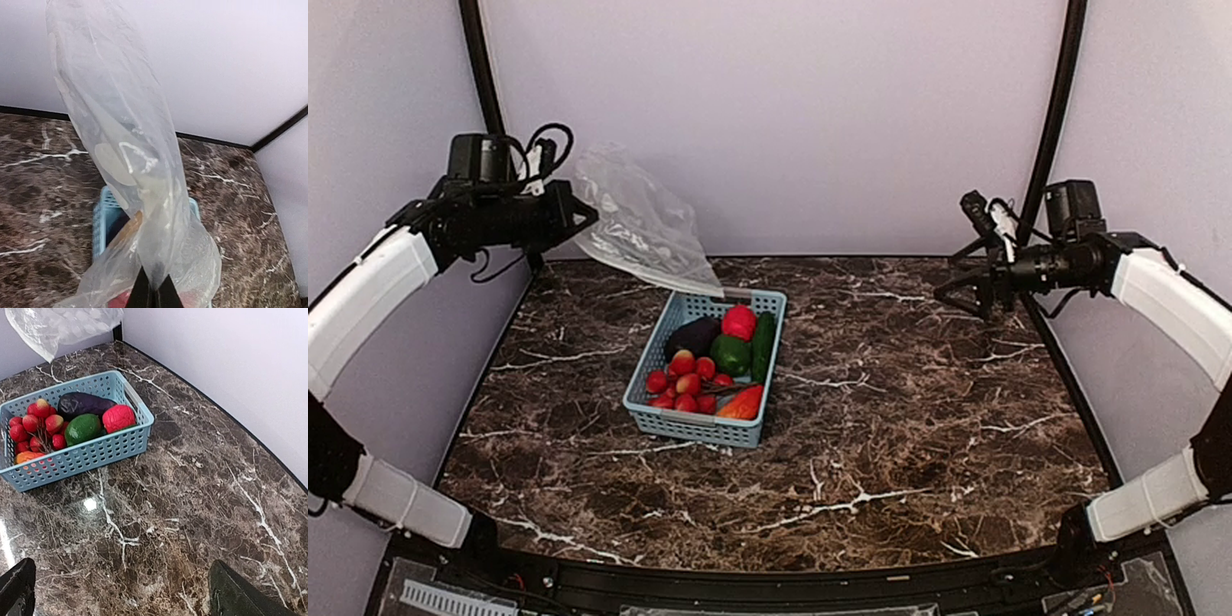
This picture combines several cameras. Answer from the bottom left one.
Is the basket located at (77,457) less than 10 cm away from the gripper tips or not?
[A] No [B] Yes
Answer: [A]
